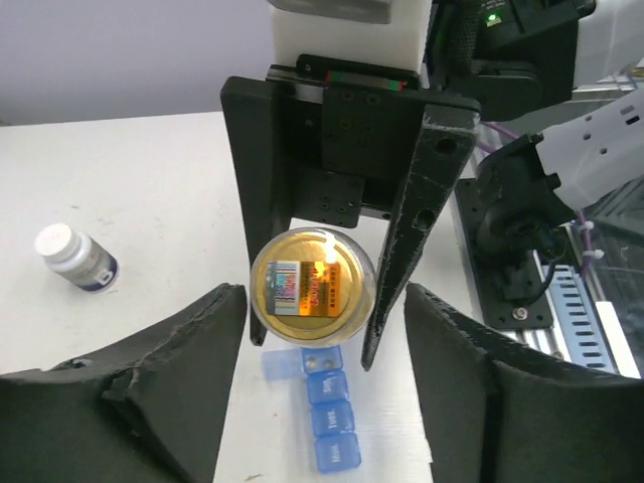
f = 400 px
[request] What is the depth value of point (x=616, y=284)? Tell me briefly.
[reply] The z-distance from the camera to point (x=616, y=284) is 433 mm.
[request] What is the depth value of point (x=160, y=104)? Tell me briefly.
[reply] The z-distance from the camera to point (x=160, y=104) is 631 mm.
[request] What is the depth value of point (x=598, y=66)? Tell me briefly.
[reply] The z-distance from the camera to point (x=598, y=66) is 216 mm.
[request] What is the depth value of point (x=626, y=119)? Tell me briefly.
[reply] The z-distance from the camera to point (x=626, y=119) is 292 mm.
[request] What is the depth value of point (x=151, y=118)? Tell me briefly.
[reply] The z-distance from the camera to point (x=151, y=118) is 601 mm.
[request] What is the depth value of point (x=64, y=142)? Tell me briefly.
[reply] The z-distance from the camera to point (x=64, y=142) is 588 mm.
